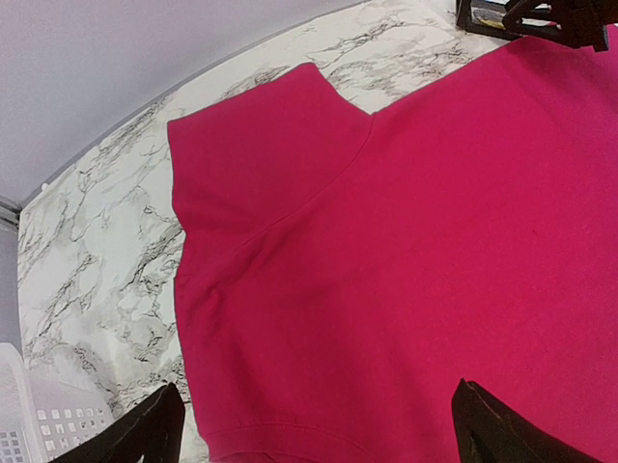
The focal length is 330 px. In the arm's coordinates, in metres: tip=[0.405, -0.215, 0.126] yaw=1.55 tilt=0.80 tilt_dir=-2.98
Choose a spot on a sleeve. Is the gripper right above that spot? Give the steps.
Sleeve: pixel (256, 153)
Where the gripper would land: (352, 379)
Offset right in the picture ≈ -0.073 m
Offset up in the picture ≈ 0.182 m
Picture right, in the arm's axes = (cos(yaw), sin(yaw)) = (cos(1.55), sin(1.55)) = (0.021, 1.000)
Picture up, in the arm's axes = (-sin(yaw), cos(yaw)) = (-1.000, 0.021)
Move = offset right × picture right + offset up × picture up = -0.073 × (0.021, 1.000) + 0.182 × (-1.000, 0.021) = (-0.184, -0.069) m
Goal = tip + move = (0.405, -0.215) + (-0.184, -0.069) = (0.221, -0.284) m
Distance to move = √((-0.184)² + (-0.069)²) = 0.197 m
Lined up (within 0.02 m)? 0.197 ≥ 0.02, so no
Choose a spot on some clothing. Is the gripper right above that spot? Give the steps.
Clothing: pixel (410, 248)
Where the gripper would land: (352, 379)
Offset right in the picture ≈ 0.044 m
Offset up in the picture ≈ 0.085 m
Picture right, in the arm's axes = (cos(yaw), sin(yaw)) = (cos(1.55), sin(1.55)) = (0.021, 1.000)
Picture up, in the arm's axes = (-sin(yaw), cos(yaw)) = (-1.000, 0.021)
Move = offset right × picture right + offset up × picture up = 0.044 × (0.021, 1.000) + 0.085 × (-1.000, 0.021) = (-0.084, 0.046) m
Goal = tip + move = (0.405, -0.215) + (-0.084, 0.046) = (0.321, -0.169) m
Distance to move = √((-0.084)² + 0.046²) = 0.096 m
Lined up (within 0.02 m)? 0.096 ≥ 0.02, so no
